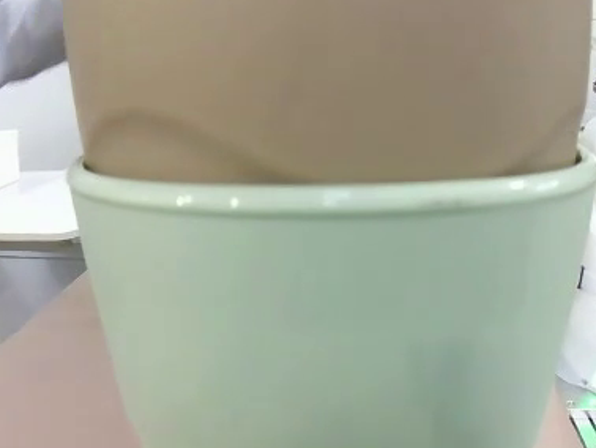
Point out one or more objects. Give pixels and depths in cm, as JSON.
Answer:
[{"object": "mint cup", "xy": [335, 407], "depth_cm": 6.3}, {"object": "tan cup", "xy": [325, 29], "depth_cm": 5.3}]

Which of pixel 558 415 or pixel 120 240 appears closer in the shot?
pixel 120 240

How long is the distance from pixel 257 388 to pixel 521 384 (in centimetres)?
3.5

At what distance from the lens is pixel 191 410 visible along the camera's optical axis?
0.223ft

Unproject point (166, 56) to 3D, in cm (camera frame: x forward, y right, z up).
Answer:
(5.6, -1.3, 1.7)

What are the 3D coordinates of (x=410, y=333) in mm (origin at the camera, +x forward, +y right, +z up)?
(60, 12, -12)

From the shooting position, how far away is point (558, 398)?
1.660 ft

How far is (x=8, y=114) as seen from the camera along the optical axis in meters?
2.032

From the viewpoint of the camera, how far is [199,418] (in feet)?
0.222

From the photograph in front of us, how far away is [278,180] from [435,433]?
36 mm

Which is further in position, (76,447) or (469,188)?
(76,447)

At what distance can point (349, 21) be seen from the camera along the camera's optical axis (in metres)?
0.052

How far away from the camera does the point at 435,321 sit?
59 mm

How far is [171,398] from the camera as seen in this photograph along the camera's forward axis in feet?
0.227

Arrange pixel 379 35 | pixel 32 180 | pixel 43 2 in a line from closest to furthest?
1. pixel 379 35
2. pixel 43 2
3. pixel 32 180

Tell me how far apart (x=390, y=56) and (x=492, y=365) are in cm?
3.8

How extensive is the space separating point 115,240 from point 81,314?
65.8cm

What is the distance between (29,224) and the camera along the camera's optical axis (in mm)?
1074
